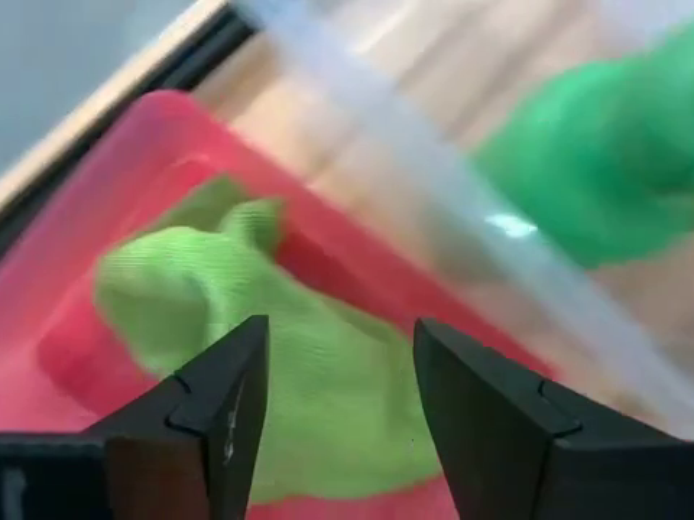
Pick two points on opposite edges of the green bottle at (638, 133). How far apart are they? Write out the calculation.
Actual size ≈ 5.8 cm
Endpoints: (608, 62), (682, 236)
Size in the image = sqrt((682 - 608)^2 + (236 - 62)^2) = 189 px
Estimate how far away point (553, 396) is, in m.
0.068
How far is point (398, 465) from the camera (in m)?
0.229
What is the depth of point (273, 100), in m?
0.297
